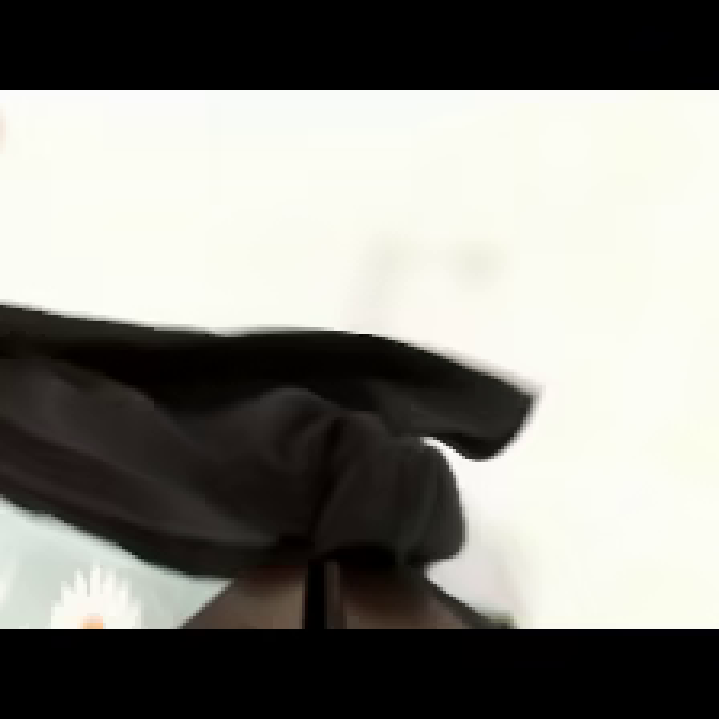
(1) Compared to the surface at x=646, y=393, how much farther from the lens is the surface at x=91, y=271?
Solution: 28.1 cm
(2) Is the surface at x=624, y=556 set back farther from the camera than the surface at x=280, y=139?
Solution: no
(3) How long would a straight line from the surface at x=595, y=447 to the surface at x=669, y=332 be?
Solution: 7.8 cm
